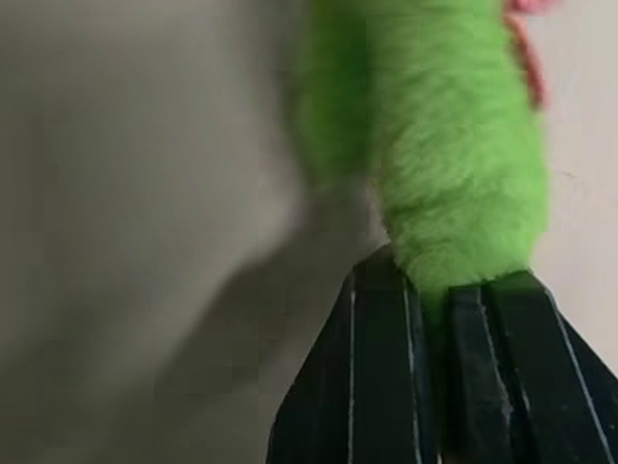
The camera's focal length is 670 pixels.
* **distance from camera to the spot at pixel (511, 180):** 7.8 cm
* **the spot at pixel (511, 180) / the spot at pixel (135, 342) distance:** 5.2 cm
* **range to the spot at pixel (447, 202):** 7.8 cm
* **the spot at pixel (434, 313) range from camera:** 7.8 cm
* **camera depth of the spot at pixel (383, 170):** 8.2 cm
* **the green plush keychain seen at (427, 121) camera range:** 7.9 cm
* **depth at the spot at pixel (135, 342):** 8.8 cm
